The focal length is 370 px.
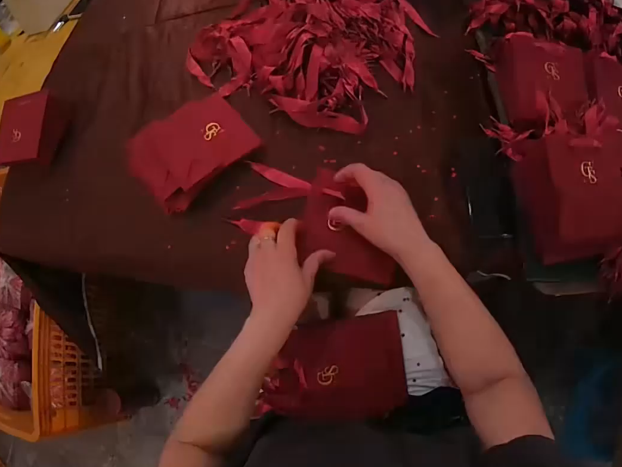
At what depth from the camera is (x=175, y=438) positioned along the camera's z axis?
382 mm

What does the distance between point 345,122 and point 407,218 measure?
0.643 ft

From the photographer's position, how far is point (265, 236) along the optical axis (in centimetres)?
45.4

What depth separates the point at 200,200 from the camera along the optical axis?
517 millimetres

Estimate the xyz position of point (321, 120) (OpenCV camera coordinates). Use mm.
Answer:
(16, -172, 544)

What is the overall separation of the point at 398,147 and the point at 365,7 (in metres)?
0.30

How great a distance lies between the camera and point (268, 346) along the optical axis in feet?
1.31

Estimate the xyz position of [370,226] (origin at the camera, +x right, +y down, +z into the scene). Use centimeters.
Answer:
(7.2, -0.9, 43.7)

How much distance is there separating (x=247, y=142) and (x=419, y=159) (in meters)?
0.26

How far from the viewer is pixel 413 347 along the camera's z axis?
1.720 feet

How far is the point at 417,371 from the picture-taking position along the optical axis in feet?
1.67

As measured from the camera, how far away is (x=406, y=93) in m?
0.56

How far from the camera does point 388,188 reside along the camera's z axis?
44.1 centimetres

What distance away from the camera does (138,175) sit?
1.761 ft

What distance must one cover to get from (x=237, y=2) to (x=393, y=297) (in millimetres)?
662

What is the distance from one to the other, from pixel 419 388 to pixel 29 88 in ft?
3.44

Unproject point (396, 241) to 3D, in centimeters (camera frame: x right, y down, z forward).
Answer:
(10.0, 1.0, 42.2)

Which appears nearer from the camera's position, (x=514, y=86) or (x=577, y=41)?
(x=514, y=86)

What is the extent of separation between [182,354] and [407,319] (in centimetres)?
70.1
